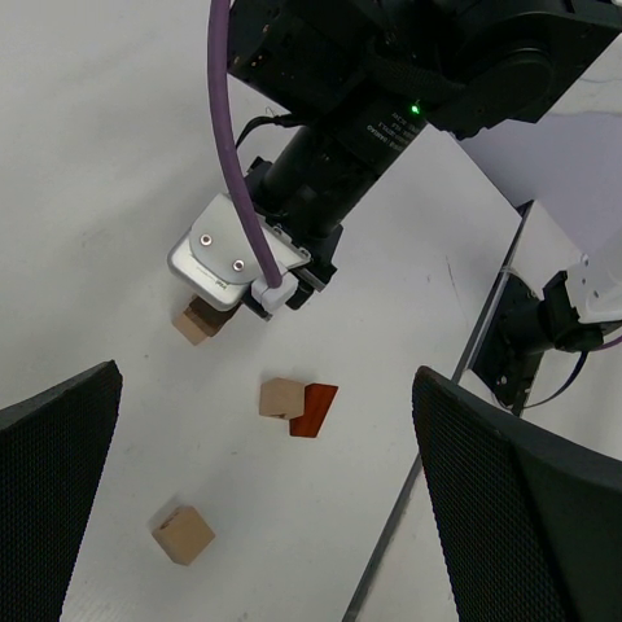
Q: Sliding the camera sideways to get the small block located at <183, 534> out of the shot quickest, which way should it move, right or left?
A: right
Q: Which way should a virtual pan shift the view, left or right, so that the small block located at <183, 534> drifts toward the centre?
A: left
